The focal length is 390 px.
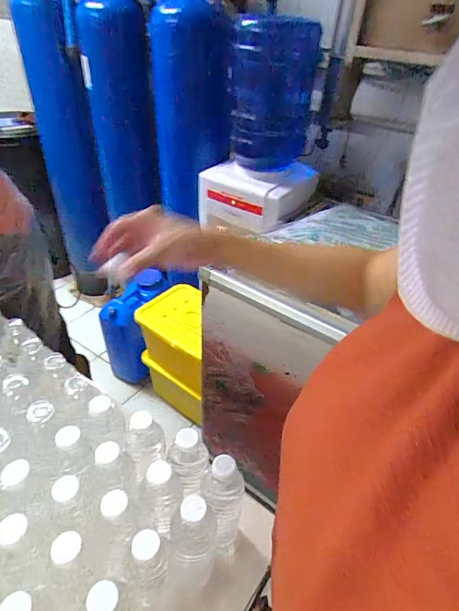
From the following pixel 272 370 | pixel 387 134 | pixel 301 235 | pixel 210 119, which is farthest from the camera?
pixel 387 134

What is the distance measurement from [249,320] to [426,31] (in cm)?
86.5

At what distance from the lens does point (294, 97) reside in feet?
4.03

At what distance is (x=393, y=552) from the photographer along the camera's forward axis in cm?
19.7

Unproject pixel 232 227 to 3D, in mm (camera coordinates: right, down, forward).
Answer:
(12, -260, 1288)

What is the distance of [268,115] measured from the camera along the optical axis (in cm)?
124.6

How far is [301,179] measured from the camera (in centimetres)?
129.7

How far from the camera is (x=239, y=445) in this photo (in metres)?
1.21

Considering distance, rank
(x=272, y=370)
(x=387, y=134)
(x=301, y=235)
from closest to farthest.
(x=272, y=370) → (x=301, y=235) → (x=387, y=134)

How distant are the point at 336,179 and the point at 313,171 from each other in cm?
11.6

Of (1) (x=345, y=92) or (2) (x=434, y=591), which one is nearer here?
(2) (x=434, y=591)

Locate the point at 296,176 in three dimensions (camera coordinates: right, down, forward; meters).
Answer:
(0.223, -0.429, 1.292)

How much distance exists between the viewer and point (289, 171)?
1282 millimetres

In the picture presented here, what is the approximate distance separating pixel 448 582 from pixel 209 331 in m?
0.91

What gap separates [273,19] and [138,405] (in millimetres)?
1432

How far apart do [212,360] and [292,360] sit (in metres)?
0.28

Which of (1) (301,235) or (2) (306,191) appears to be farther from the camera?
(2) (306,191)

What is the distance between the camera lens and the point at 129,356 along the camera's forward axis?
64.29 inches

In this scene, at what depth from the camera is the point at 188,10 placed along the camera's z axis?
3.429 ft

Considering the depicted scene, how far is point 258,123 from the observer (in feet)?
4.03

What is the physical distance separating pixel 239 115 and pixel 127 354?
3.344 ft

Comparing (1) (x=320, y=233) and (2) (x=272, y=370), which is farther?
(1) (x=320, y=233)

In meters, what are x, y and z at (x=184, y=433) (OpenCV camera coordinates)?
(-0.056, 0.160, 0.483)
